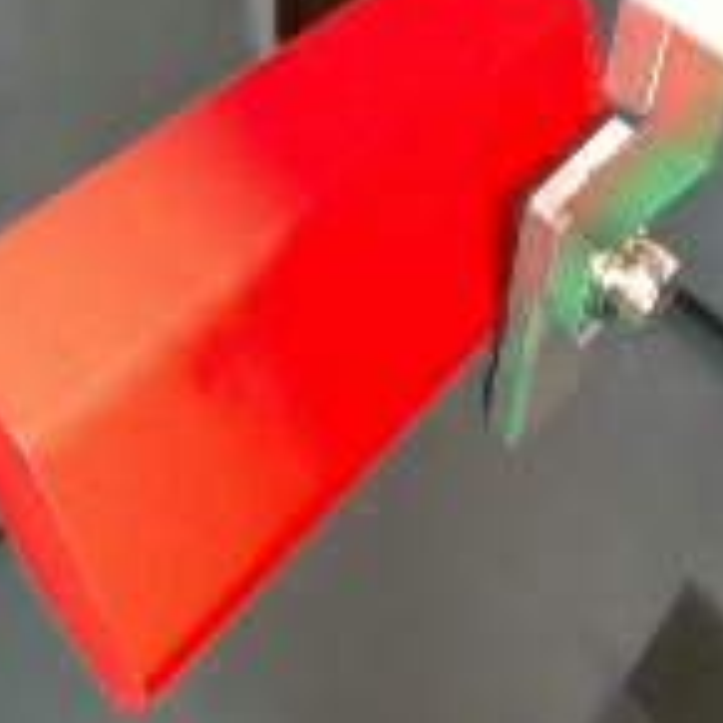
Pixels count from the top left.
1. Out of pixel 441,446 and pixel 555,211, which one is the farther away?
pixel 441,446
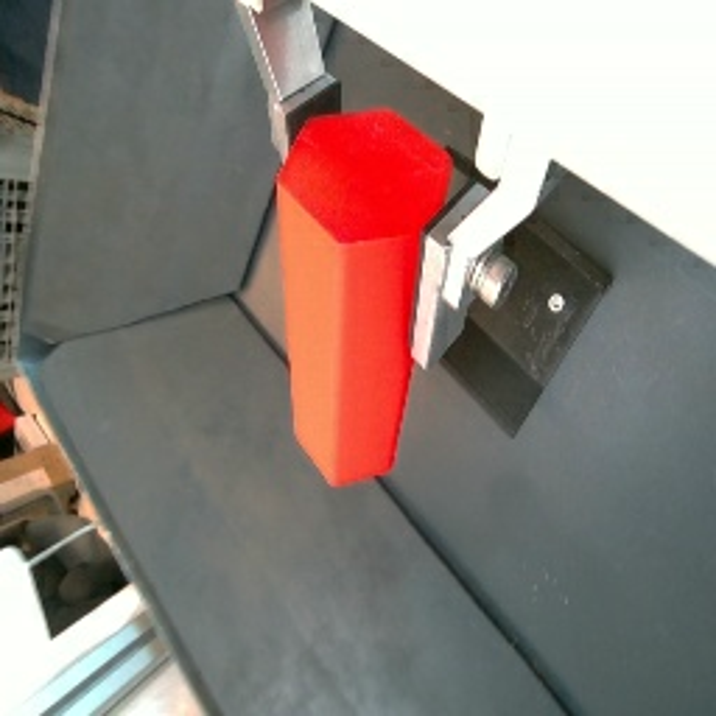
2. Out of pixel 65,295 and pixel 328,432, which one is the farther away?
pixel 65,295
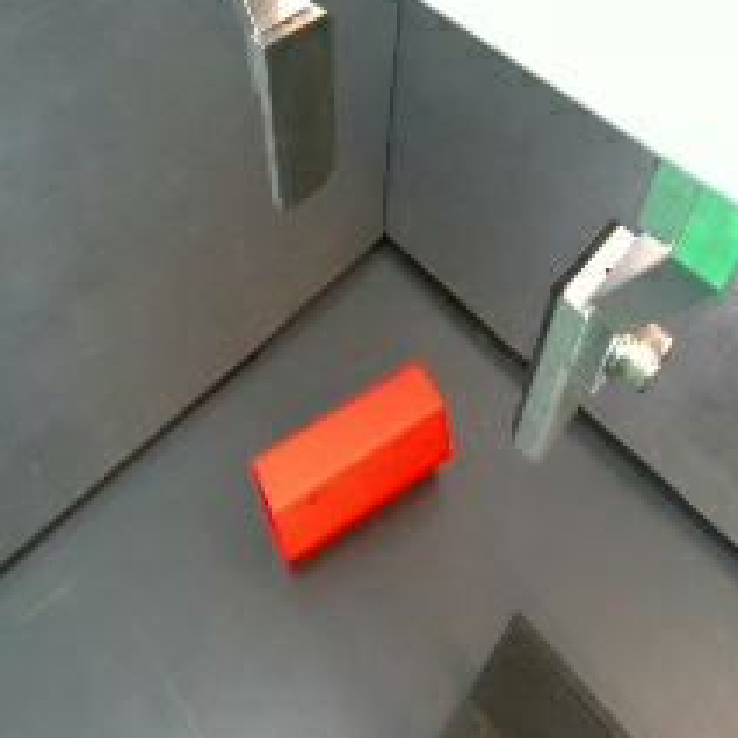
3. Out of pixel 43,635 and pixel 429,88, which one is the farther away?
pixel 429,88
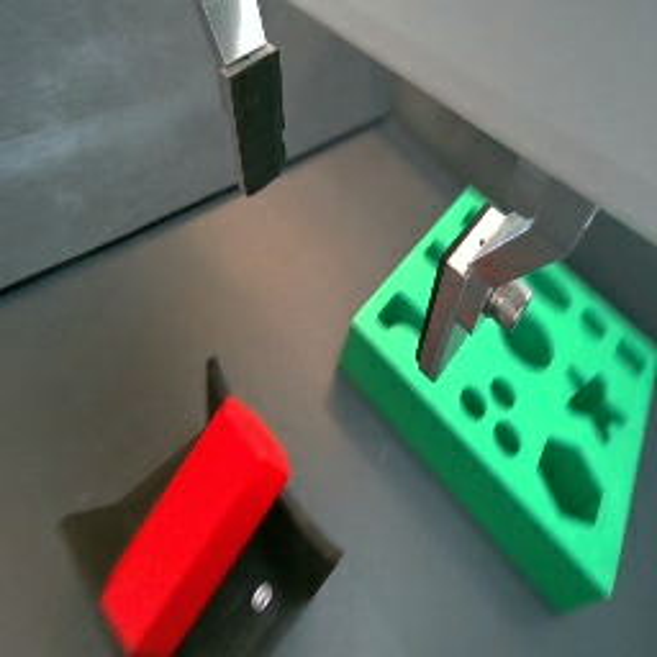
4. Out of pixel 378,293 and pixel 286,558, which one is the farther away?
pixel 378,293
